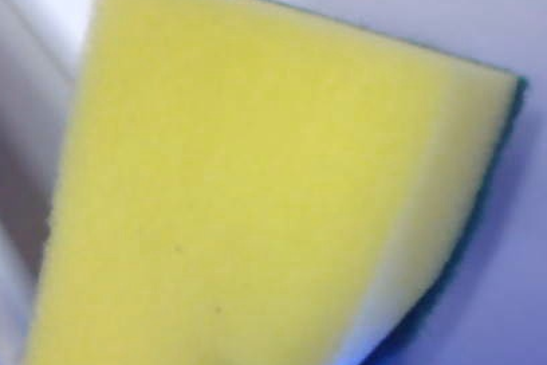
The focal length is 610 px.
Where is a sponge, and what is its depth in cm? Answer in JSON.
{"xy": [237, 224], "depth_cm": 9.3}
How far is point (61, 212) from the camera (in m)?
0.104
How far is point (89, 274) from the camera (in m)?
0.103
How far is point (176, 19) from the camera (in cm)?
9.6
